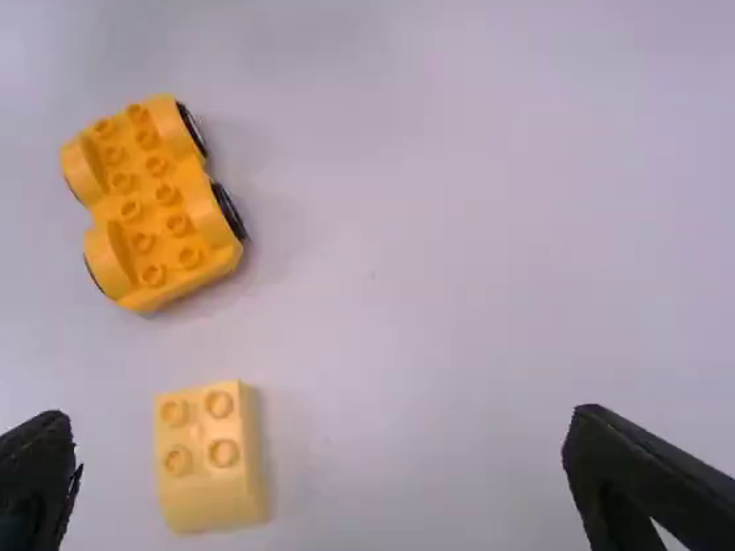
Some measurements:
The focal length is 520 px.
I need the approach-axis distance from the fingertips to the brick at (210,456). 0.051 metres
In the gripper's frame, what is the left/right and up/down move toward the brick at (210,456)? 0.036 metres left / 0.062 metres down
